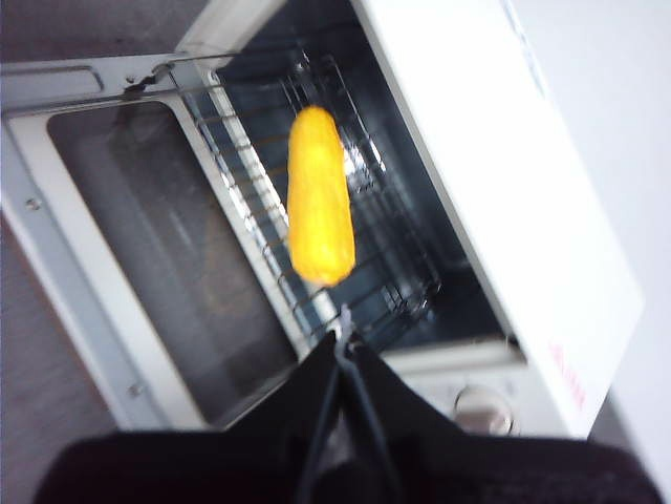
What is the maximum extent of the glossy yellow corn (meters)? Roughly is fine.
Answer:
0.13
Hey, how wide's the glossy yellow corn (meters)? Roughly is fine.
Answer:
0.04
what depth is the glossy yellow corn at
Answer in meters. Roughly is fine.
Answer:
0.30
